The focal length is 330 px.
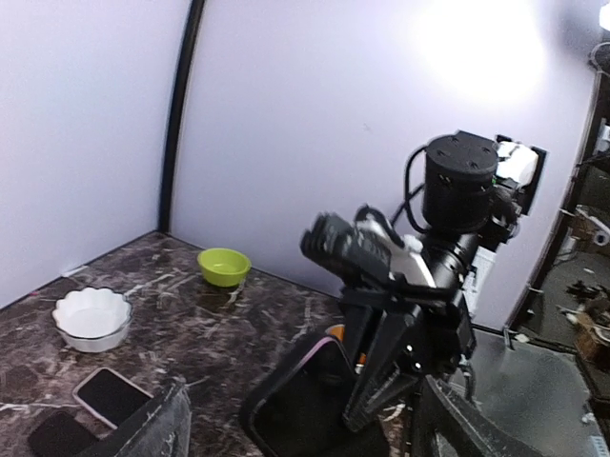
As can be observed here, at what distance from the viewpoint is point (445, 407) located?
0.07 meters

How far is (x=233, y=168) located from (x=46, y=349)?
23.89 inches

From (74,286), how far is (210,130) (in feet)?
1.67

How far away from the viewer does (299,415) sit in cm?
16.6

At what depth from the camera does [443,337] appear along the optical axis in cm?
20.1

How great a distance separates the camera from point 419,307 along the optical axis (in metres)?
0.20

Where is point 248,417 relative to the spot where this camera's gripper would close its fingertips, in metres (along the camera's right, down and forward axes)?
(-0.028, 0.044, 0.059)

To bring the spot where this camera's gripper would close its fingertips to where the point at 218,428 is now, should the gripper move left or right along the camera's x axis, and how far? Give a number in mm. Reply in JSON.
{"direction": "left", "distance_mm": 108}

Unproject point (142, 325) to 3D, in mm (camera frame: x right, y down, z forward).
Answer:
(-276, 169, 522)

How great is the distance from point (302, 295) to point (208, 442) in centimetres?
42.5

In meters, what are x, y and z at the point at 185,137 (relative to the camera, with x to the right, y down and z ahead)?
(-0.310, -0.256, 0.846)

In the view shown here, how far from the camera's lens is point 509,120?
579 mm

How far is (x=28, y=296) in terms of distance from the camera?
48.0 cm

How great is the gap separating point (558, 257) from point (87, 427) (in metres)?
0.96

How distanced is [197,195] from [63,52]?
1.740 feet

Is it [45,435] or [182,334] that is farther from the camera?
[182,334]

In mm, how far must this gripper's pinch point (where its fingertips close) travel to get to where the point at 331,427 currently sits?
113

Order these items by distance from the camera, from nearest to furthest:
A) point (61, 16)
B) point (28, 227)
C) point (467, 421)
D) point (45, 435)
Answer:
point (467, 421) < point (45, 435) < point (61, 16) < point (28, 227)

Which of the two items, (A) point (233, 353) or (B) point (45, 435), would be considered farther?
(A) point (233, 353)

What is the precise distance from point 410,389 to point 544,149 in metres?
0.66

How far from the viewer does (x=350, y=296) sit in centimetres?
24.6

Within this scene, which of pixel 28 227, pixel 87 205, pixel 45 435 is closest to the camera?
pixel 45 435

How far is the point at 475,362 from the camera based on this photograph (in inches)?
23.67

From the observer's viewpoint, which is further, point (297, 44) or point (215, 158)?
point (215, 158)

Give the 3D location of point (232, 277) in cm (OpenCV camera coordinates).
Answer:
(-13.6, 9.9, 66.9)

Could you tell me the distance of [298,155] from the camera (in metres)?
0.76

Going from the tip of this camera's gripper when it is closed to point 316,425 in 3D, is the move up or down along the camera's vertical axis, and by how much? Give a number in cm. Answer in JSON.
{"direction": "down", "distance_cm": 6.3}
